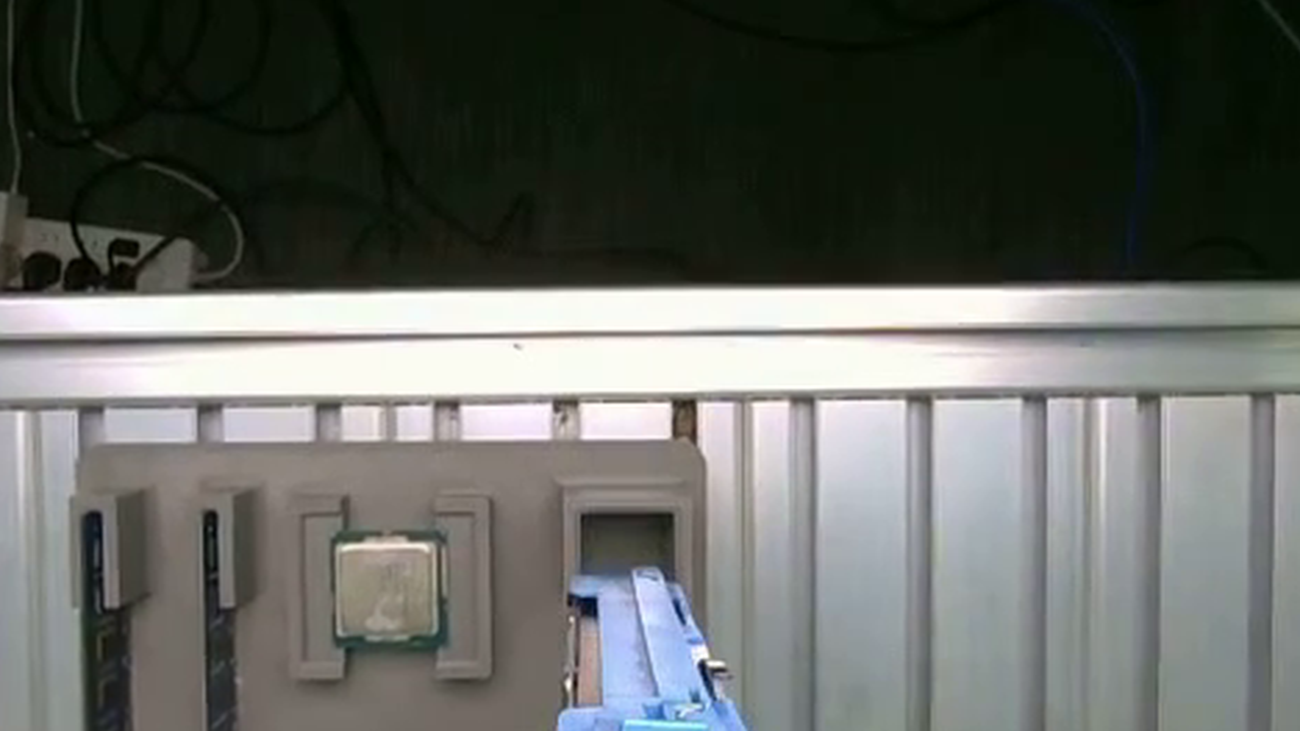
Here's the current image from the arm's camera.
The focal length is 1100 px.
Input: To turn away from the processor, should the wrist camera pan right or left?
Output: right
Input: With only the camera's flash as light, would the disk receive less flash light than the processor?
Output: no
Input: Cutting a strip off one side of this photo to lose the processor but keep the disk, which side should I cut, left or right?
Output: left
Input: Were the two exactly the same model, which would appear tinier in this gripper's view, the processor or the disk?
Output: the processor
